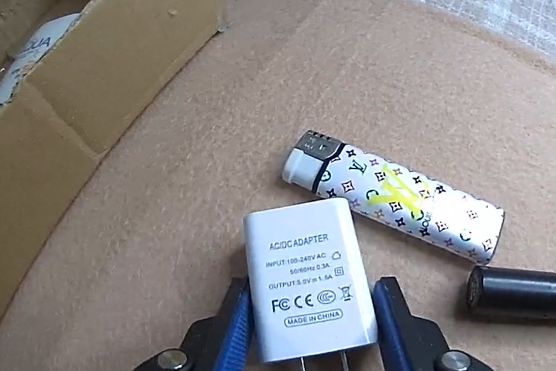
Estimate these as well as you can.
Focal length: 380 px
(1) Which border of the image, left or right, is nearer to the black cylinder near x=534, y=295?
Solution: Right.
(2) With image rows numbered from the top starting at zero, is the row number of the black cylinder near x=534, y=295 larger than that of the patterned lighter near x=398, y=199?
Solution: Yes.
